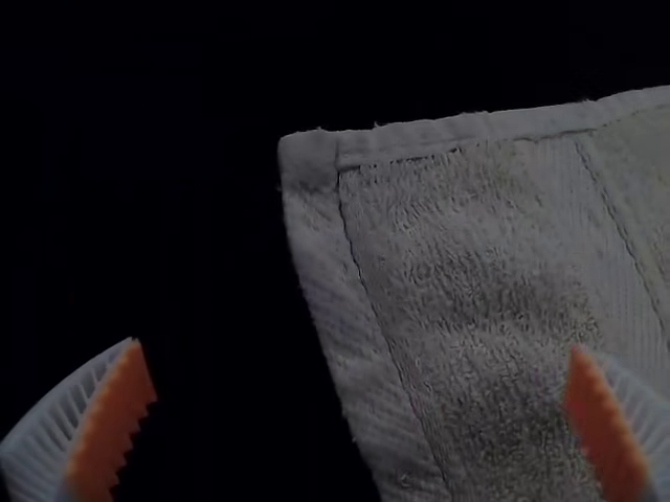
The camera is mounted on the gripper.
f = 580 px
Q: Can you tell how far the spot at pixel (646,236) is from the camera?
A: About 143 mm from the camera.
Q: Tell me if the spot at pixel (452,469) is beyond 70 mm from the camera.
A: yep
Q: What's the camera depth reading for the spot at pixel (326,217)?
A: Around 130 mm.
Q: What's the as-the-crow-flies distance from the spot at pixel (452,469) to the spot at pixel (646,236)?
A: Approximately 84 mm.
